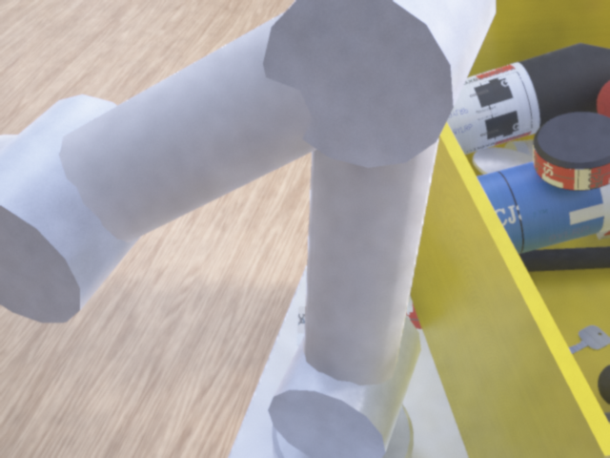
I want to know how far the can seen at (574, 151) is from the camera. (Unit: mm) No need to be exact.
From the viewpoint of this photo, the can seen at (574, 151) is 677mm away.
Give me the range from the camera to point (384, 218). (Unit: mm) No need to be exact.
Point (384, 218) has a depth from the camera of 418mm.
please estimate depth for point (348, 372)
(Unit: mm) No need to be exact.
In camera coordinates, point (348, 372) has a depth of 521mm.
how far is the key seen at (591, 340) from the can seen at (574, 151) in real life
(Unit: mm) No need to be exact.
Between the can seen at (574, 151) and the key seen at (591, 340), the distance is 205mm.
